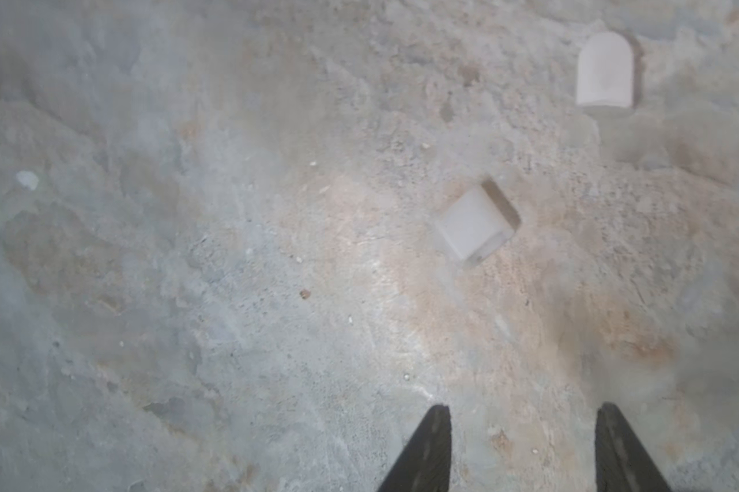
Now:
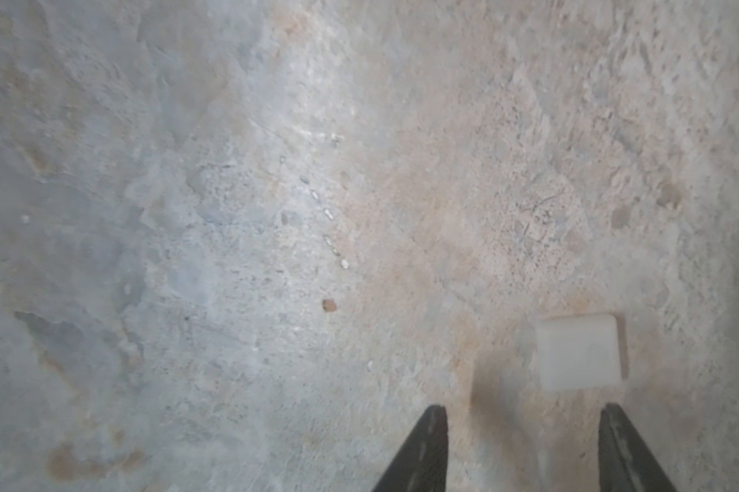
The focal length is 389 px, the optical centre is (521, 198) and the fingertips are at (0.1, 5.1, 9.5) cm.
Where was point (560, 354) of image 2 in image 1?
[462, 235]
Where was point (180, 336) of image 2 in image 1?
[233, 369]
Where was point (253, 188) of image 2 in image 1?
[224, 244]
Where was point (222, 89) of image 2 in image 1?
[178, 194]
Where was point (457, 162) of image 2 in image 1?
[326, 146]
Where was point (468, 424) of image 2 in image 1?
[436, 325]
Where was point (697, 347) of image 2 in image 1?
[558, 169]
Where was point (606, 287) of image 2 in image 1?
[468, 167]
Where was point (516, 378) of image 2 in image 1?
[447, 272]
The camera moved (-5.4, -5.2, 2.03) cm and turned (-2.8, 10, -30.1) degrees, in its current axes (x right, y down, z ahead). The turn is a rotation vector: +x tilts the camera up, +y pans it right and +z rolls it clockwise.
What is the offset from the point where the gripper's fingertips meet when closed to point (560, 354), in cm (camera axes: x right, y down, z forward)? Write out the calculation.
In image 1: (462, 235)
Lens distortion: small
Without the rotation = (462, 235) rotated by (2.8, -10, 30.1) degrees = (387, 164)
Shift in y = 164 - 354 = -190 px
Pixels from centre = 164 - 198 = -34 px
Depth = (focal length × move down - pixels from centre × move ahead) / shift = (389 × (-5.2) - (-34) × 2.03) / (-190) = (-2022.8 - (-69.02)) / (-190) = -1953.78 / (-190) = 10.3 cm
Right of the camera ≈ 1.0 cm
Down from the camera ≈ 3.8 cm
From the fingertips = (right, down, depth) - fingertips = (1.0, 3.8, 10.3) - (0.1, 5.1, 9.5) = (0.9, -1.3, 0.8) cm
Between the fingers? maybe
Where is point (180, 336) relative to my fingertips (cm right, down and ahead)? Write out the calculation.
In image 1: (233, 369)
Lens distortion: small
Without the rotation = (233, 369) rotated by (2.8, -10, 30.1) degrees = (63, 163)
Shift in y = 163 - 336 = -173 px
Pixels from centre = 163 - 198 = -35 px
Depth = (focal length × move down - pixels from centre × move ahead) / shift = (389 × (-5.2) - (-35) × 2.03) / (-173) = (-2022.8 - (-71.05)) / (-173) = -1951.75 / (-173) = 11.3 cm
Right of the camera ≈ -9.9 cm
Down from the camera ≈ 3.7 cm
From the fingertips = (right, down, depth) - fingertips = (-9.9, 3.7, 11.3) - (0.1, 5.1, 9.5) = (-10.0, -1.4, 1.8) cm
Between the fingers? no
